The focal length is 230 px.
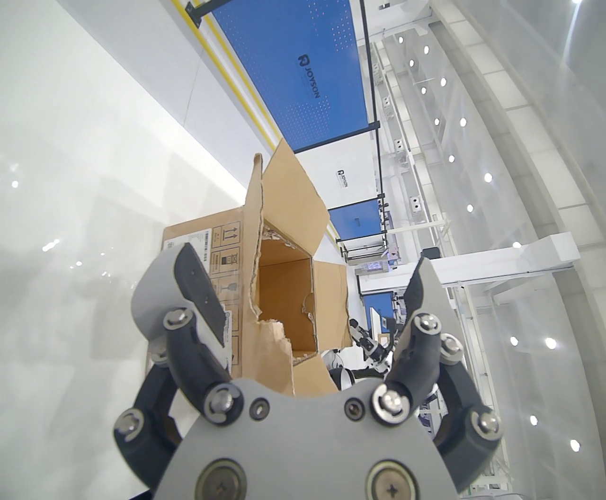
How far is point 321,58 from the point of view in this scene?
179.0cm

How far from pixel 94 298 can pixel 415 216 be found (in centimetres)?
866.5

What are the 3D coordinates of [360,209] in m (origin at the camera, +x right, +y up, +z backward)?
(0.882, 0.709, -3.982)

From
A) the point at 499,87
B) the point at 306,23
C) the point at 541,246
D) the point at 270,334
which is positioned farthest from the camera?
the point at 499,87

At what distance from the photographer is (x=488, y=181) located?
273.91 inches

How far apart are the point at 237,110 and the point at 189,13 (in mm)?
668

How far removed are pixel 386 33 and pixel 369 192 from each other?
9324mm

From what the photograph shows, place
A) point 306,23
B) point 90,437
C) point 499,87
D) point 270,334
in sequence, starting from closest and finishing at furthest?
point 270,334 → point 90,437 → point 306,23 → point 499,87

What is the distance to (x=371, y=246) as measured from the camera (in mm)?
5886

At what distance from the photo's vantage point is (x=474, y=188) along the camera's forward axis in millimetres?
7131

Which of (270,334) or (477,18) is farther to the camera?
(477,18)

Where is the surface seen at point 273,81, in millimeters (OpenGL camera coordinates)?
(-324, 1501, -1959)

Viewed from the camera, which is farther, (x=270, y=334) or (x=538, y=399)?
(x=538, y=399)

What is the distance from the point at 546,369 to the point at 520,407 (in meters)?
1.53

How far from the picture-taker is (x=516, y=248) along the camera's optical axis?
229.20 inches

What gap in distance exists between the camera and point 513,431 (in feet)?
19.16

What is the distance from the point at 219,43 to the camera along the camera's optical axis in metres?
1.70

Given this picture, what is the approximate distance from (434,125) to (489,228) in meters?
4.31

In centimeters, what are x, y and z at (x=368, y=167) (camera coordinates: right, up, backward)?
(77.4, 109.1, -298.0)

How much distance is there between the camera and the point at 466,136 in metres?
7.38

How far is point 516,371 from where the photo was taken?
20.256 feet

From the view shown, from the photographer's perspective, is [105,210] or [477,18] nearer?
[105,210]
